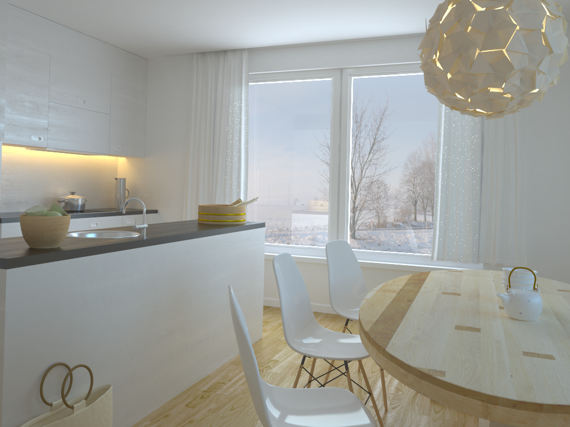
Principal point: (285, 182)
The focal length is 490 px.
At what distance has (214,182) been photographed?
5.29 metres

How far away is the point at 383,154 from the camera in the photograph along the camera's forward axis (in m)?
4.84

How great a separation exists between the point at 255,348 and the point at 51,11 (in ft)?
10.8

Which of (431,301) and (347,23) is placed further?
(347,23)

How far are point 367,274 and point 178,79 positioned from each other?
300 cm

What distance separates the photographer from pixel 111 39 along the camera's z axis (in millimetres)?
4990

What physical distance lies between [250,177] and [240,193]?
25 centimetres

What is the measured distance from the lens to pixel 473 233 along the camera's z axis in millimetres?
4323

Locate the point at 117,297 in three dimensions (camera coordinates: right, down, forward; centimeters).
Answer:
(-82, 56, 240)

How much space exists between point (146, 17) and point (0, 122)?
1.49m

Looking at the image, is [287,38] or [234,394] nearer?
[234,394]

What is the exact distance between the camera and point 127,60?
5434mm

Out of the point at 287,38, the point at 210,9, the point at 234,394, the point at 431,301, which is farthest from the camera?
the point at 287,38

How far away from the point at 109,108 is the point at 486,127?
373 cm

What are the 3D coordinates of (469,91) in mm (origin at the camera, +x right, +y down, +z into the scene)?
(803, -397, 2144)

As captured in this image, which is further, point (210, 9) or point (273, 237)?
point (273, 237)

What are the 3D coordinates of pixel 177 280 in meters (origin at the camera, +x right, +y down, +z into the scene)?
(-0.63, 0.57, 2.88)

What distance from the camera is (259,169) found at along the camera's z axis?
5.32 meters

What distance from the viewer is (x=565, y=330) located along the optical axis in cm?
186

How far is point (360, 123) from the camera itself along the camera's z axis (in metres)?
4.93

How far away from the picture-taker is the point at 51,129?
449 centimetres

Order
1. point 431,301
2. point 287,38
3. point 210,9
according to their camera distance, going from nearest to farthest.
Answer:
point 431,301
point 210,9
point 287,38

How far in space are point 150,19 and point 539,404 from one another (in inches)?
163
